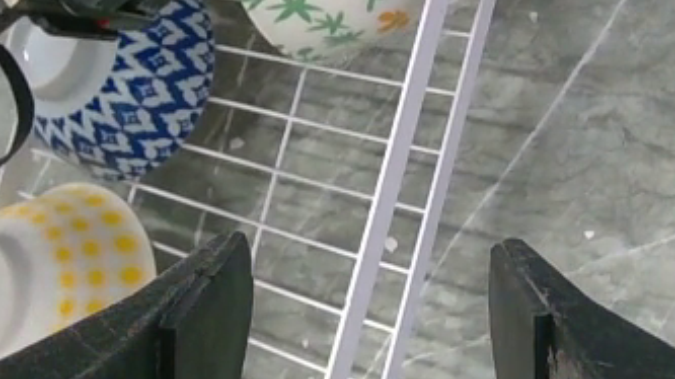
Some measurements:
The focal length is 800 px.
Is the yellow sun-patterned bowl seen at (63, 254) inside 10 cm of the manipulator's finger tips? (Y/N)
N
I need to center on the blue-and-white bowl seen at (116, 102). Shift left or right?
left
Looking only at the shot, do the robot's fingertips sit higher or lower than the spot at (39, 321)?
higher
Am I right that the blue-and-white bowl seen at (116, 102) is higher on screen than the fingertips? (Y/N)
Y
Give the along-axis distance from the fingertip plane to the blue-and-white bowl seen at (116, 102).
0.175 m
